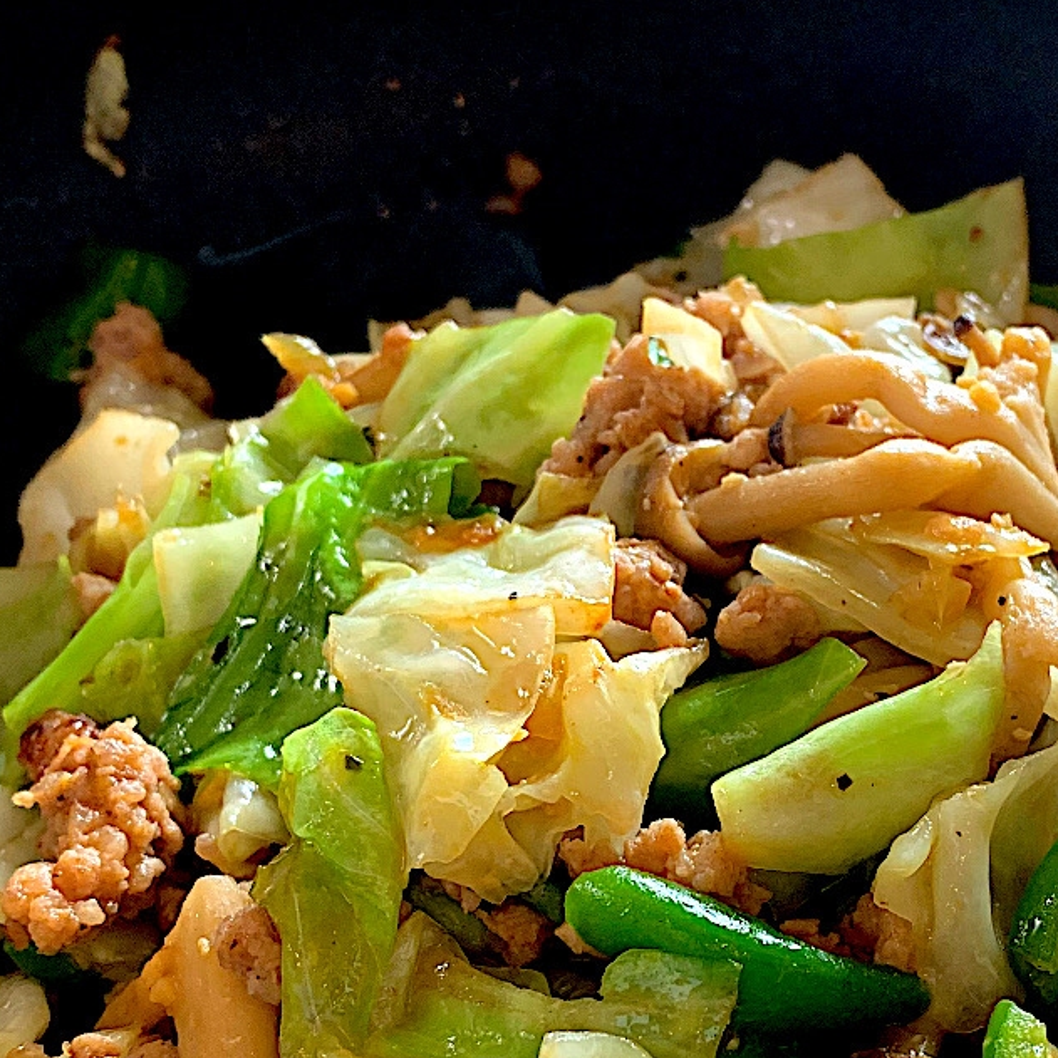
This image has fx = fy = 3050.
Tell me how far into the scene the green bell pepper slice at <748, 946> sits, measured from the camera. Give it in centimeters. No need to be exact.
34 centimeters from the camera.
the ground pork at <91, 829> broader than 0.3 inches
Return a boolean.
true
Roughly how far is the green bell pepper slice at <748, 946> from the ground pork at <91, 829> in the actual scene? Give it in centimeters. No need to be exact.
Around 9 centimeters.
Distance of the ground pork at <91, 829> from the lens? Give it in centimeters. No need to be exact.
Close to 37 centimeters.
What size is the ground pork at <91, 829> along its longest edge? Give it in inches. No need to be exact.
About 1 inch.
